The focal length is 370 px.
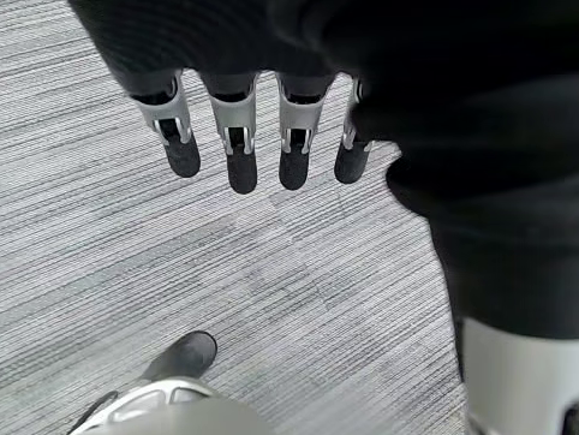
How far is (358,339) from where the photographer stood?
601 millimetres

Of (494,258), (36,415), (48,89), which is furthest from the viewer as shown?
(48,89)

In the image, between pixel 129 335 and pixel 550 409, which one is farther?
pixel 129 335

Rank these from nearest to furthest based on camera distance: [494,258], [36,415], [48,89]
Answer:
1. [494,258]
2. [36,415]
3. [48,89]

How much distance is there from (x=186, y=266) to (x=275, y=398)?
9.28 inches

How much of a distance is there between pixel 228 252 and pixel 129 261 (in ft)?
0.483

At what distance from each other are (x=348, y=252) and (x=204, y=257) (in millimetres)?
239

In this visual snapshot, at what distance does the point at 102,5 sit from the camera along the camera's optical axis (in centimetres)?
7.1

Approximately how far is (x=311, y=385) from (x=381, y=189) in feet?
1.136

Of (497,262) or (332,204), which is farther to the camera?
(332,204)

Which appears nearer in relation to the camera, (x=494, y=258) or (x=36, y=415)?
(x=494, y=258)

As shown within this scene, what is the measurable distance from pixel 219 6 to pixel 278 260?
538 millimetres

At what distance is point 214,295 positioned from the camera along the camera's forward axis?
21.96 inches

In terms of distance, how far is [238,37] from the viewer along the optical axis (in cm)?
7.7

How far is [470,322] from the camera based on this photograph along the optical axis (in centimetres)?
7.6

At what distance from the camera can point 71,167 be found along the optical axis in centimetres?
55.3

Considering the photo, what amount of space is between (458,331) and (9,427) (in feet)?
1.954

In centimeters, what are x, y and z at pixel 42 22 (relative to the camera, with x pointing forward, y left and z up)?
(59.9, 40.1, 31.7)

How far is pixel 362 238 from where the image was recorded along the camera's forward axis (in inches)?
25.47

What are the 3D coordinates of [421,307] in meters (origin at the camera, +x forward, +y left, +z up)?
(0.647, -0.221, -0.152)

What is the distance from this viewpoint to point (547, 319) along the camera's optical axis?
0.215 ft

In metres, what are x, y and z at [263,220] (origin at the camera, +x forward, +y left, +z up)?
(0.605, 0.042, -0.005)

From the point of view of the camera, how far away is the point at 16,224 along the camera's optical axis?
513mm
